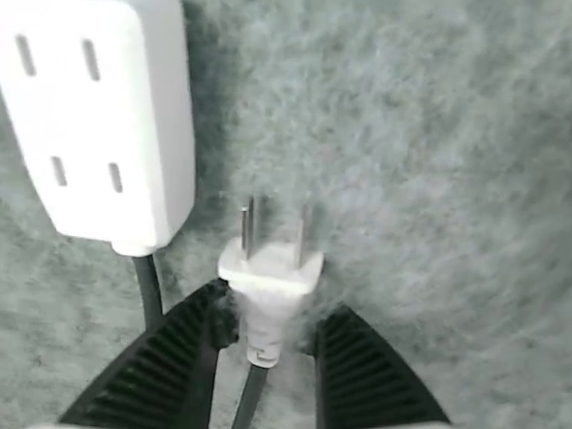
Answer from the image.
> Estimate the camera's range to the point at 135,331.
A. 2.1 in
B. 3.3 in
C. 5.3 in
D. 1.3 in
C
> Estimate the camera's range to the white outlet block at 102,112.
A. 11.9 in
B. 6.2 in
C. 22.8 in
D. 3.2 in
D
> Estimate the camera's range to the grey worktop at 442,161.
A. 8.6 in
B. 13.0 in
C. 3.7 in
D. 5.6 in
C
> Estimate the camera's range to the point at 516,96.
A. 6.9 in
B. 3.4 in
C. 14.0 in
B
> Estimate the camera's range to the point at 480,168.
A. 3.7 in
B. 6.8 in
A
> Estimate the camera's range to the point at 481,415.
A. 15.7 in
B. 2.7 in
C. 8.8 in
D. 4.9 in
D
